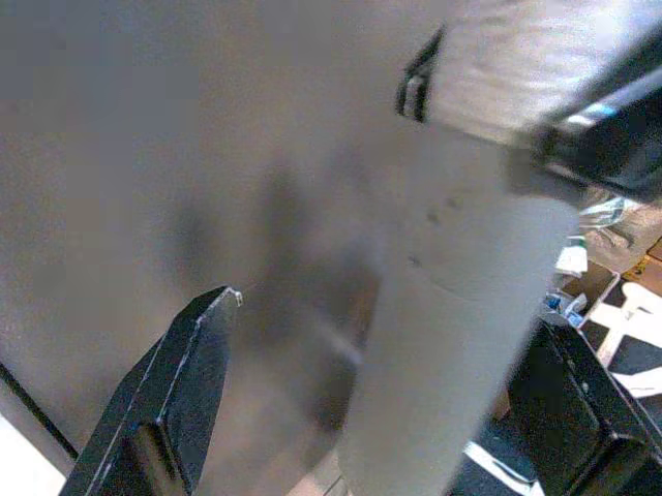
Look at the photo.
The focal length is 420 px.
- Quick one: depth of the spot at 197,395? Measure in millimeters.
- Somewhere near 81 mm.
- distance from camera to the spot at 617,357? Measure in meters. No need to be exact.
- That's 0.99 m.
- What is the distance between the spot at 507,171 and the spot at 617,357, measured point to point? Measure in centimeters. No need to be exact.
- Around 116 cm.
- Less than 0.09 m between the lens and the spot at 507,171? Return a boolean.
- True
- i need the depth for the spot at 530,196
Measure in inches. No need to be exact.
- Around 3 in.
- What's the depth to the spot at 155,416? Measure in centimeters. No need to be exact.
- Roughly 7 cm.
